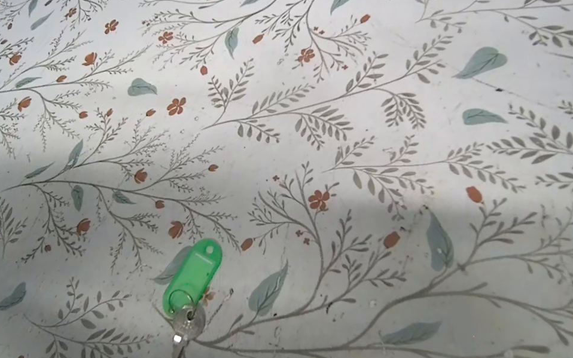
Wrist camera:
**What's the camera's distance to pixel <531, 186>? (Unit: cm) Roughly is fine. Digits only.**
22

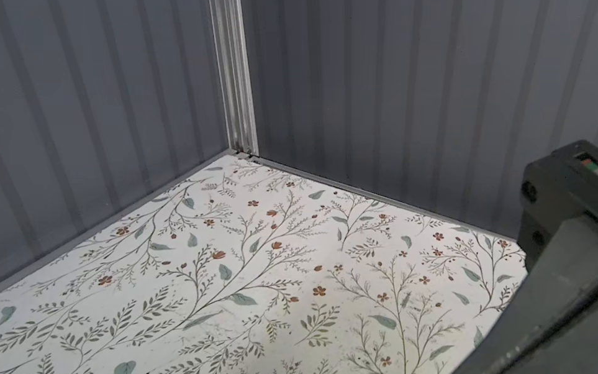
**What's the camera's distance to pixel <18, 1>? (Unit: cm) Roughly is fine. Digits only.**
56

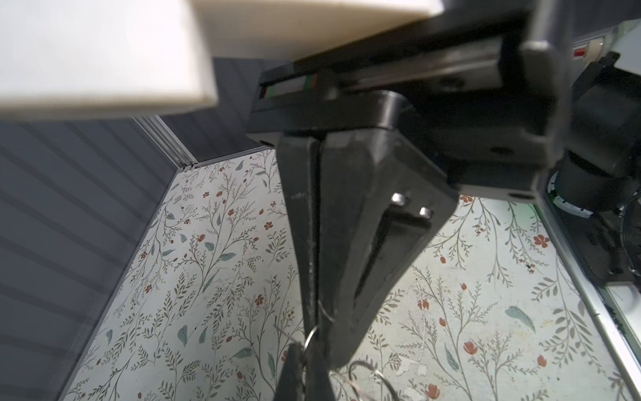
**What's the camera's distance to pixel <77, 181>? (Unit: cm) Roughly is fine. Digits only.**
49

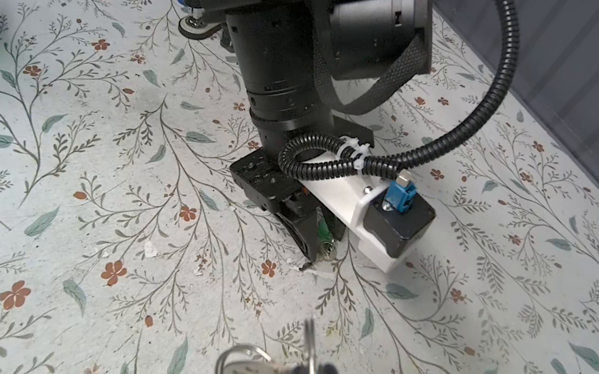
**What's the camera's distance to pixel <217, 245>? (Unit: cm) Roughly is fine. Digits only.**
33

